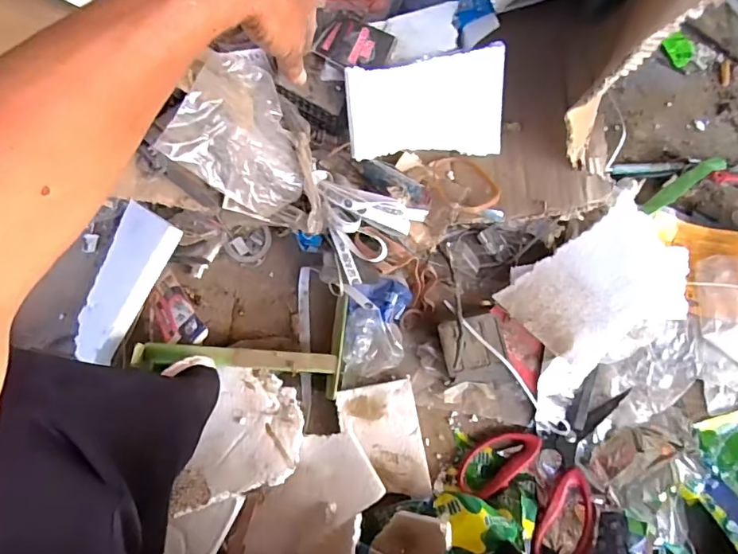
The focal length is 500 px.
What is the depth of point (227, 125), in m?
0.478
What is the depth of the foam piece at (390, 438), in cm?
54.6
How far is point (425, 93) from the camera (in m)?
0.532
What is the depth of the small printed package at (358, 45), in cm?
52.5
